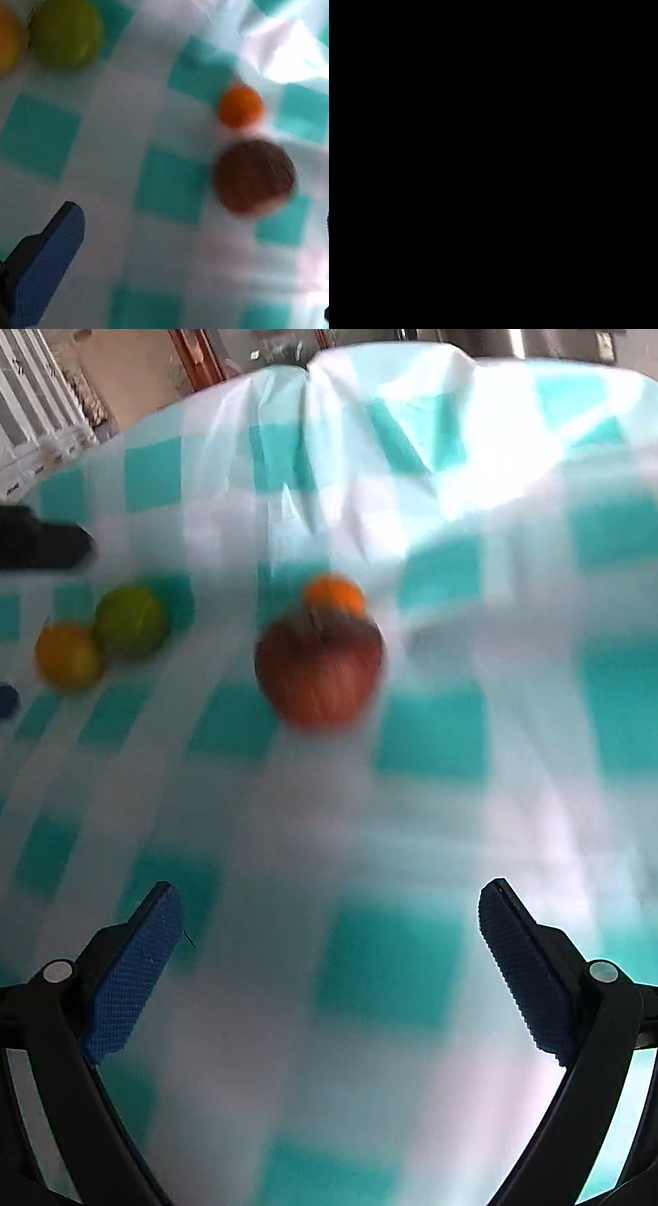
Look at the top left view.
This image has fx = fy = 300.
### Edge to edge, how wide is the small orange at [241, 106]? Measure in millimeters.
40

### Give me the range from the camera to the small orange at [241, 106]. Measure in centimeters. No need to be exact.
26

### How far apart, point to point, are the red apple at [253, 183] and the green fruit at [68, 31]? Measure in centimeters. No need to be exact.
17

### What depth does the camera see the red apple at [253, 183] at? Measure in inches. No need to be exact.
8

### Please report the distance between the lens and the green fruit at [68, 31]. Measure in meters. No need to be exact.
0.18

